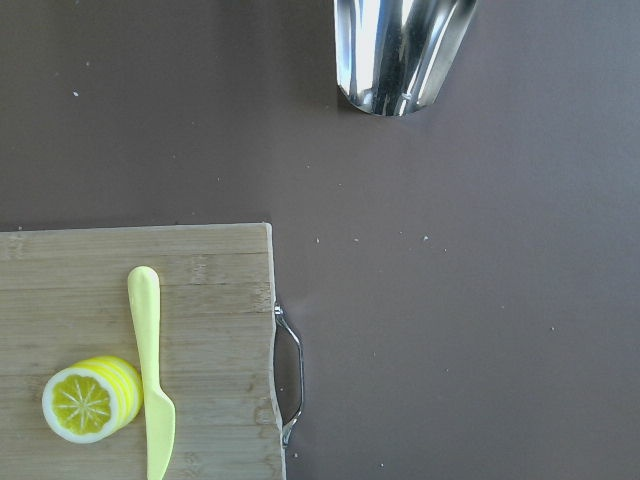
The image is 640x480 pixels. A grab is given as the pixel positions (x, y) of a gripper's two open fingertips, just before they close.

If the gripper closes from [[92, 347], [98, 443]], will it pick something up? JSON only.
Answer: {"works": true}

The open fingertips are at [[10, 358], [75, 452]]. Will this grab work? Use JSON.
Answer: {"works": false, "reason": "slips"}

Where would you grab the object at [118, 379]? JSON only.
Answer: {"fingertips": [[53, 357], [138, 433]]}

